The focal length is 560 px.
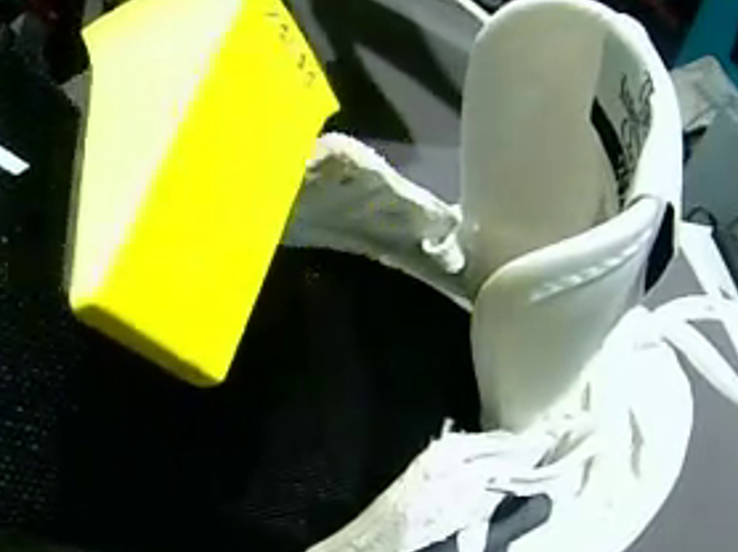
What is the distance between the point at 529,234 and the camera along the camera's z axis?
0.411 ft

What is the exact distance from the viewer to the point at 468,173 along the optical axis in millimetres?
129

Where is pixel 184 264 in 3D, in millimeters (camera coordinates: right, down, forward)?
(-19, -1, 57)

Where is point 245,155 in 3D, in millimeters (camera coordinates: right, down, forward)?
(-14, -15, 66)

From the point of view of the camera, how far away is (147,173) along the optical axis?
0.174ft

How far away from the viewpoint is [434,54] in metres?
0.47

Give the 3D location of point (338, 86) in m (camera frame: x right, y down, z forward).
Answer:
(-0.013, -0.132, 0.381)

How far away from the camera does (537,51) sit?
0.10m

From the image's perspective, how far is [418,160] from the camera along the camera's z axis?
1.118 ft

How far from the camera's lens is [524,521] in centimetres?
13.7

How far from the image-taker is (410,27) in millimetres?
505

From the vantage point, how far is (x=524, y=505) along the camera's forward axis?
13.6 centimetres
